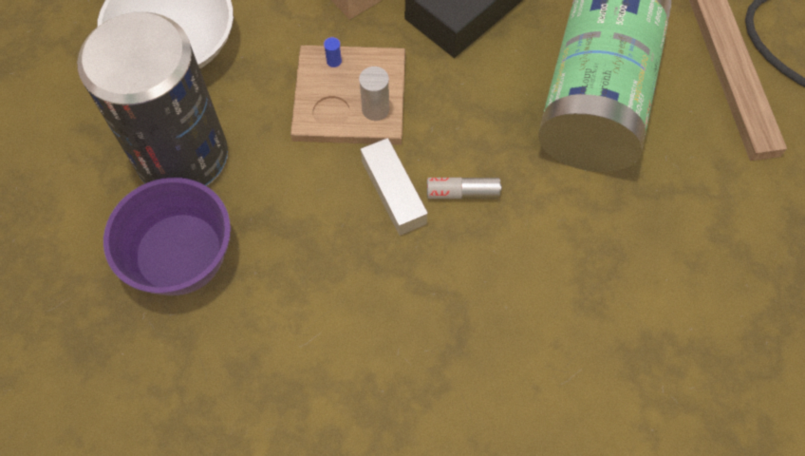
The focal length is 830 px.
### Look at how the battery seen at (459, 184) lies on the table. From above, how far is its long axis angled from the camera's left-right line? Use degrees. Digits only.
0

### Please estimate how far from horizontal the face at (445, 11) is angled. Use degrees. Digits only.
0

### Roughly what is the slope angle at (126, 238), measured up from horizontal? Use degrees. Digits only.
72

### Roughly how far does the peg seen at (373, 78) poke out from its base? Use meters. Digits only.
0.038

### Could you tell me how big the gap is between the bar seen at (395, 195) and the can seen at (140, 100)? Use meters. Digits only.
0.095

